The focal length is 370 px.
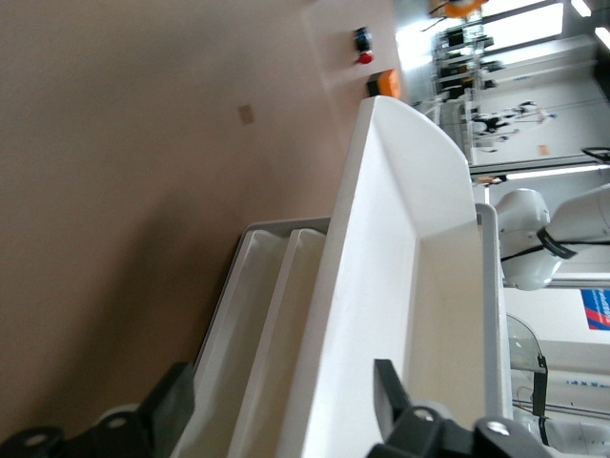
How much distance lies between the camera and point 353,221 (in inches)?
8.50

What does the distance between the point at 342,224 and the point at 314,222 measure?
0.694 feet

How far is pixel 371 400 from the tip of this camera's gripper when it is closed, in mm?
124

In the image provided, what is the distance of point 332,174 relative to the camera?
2.440ft

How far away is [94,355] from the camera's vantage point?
0.958ft

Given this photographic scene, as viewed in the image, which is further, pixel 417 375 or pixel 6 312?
pixel 417 375

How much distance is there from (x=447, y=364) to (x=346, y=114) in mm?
643

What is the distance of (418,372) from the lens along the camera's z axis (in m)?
0.329

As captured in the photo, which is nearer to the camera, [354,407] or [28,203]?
[354,407]

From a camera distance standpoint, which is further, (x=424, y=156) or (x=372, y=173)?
(x=424, y=156)

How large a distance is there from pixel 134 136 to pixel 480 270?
0.339m

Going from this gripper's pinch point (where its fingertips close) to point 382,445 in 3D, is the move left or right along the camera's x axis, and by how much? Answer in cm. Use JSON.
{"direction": "right", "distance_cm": 2.9}

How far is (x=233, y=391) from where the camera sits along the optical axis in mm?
366

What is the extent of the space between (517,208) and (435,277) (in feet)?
1.950

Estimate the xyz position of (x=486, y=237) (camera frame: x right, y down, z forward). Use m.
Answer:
(0.158, 0.003, 0.325)

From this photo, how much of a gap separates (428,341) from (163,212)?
28.3 centimetres

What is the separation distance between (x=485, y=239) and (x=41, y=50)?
0.384 m

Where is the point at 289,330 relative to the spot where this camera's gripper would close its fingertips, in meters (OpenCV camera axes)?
(-0.008, 0.035, 0.206)

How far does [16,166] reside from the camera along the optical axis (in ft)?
0.828

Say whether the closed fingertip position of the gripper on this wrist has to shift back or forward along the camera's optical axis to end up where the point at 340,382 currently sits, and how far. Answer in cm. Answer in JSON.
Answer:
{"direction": "forward", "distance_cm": 5.8}

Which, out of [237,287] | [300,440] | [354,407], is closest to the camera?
[300,440]

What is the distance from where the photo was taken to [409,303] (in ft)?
1.124

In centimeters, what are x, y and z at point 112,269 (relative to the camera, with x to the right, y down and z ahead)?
(-16.5, 3.1, 31.1)

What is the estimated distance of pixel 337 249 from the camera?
0.654 ft

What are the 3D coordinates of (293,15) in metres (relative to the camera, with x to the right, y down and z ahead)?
(-0.026, -0.375, 0.633)

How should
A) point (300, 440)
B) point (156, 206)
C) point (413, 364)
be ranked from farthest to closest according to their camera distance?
point (156, 206) > point (413, 364) > point (300, 440)

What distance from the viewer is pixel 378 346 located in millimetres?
279
